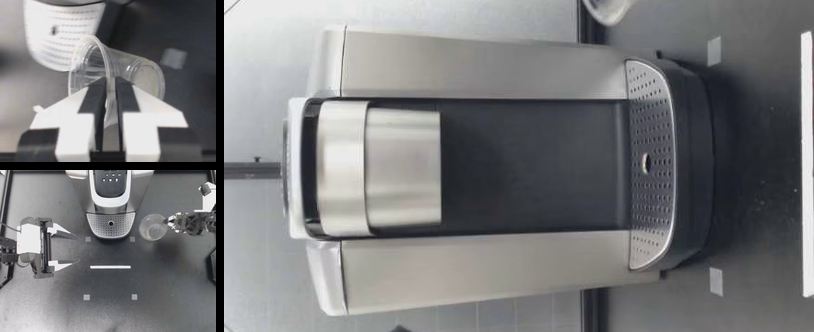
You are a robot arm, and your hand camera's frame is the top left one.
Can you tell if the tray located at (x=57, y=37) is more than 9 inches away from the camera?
Yes.
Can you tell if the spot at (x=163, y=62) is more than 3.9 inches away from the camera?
Yes.
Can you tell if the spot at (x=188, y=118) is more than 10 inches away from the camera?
No.
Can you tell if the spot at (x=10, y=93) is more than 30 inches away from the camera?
No.
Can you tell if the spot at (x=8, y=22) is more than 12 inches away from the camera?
Yes.
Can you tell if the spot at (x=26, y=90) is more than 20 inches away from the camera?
No.
